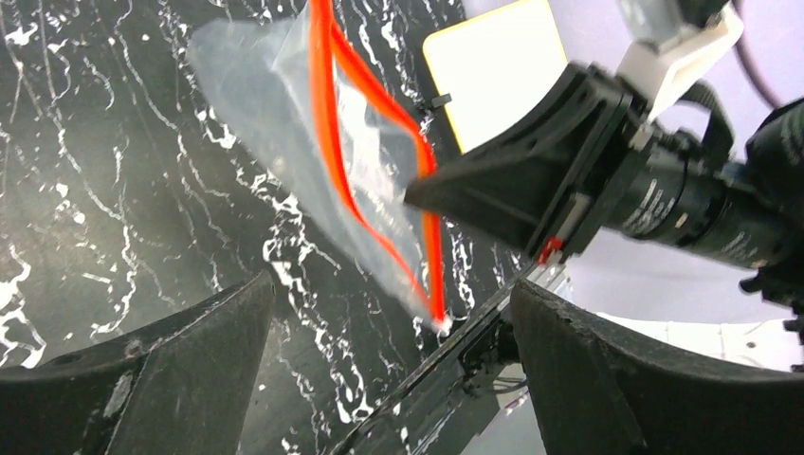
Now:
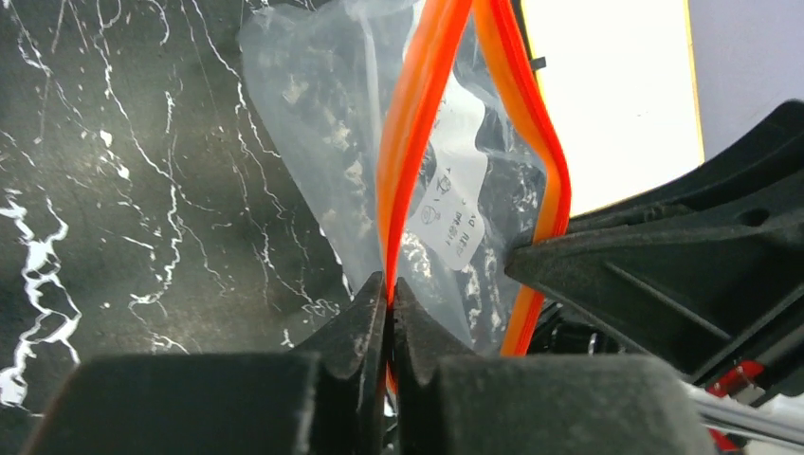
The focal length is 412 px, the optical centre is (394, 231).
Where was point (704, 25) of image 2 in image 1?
[581, 56]
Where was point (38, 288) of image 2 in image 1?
[4, 324]
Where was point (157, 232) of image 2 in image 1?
[113, 268]
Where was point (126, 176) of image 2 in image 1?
[81, 221]
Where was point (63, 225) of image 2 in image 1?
[25, 267]
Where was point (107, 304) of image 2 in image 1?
[70, 335]
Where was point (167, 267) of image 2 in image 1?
[124, 298]
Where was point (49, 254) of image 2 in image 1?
[14, 294]
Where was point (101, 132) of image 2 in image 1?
[58, 184]
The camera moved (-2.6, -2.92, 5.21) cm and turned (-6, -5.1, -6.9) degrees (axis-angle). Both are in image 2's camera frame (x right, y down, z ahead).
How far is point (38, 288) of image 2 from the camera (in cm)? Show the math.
In image 1: (4, 324)
Lens distortion: small
Without the rotation = (4, 324) rotated by (6, 5.1, 6.9) degrees = (67, 233)
Parallax in y = 233 - 288 = -55 px
Pixels from centre = 233 - 231 = 2 px
Depth = (focal length · move down - pixels from centre · move ahead) / parallax = (412 · (-2.92) - 2 · 5.21) / (-55) = (-1203.04 - 10.42) / (-55) = -1213.46 / (-55) = 22.1 cm
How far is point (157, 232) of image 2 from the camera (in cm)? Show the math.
In image 1: (113, 268)
Lens distortion: small
Without the rotation = (113, 268) rotated by (6, 5.1, 6.9) degrees = (164, 194)
Parallax in y = 194 - 232 = -38 px
Pixels from centre = 194 - 231 = -37 px
Depth = (focal length · move down - pixels from centre · move ahead) / parallax = (412 · (-2.92) - (-37) · 5.21) / (-38) = (-1203.04 - (-192.77)) / (-38) = -1010.27 / (-38) = 26.6 cm
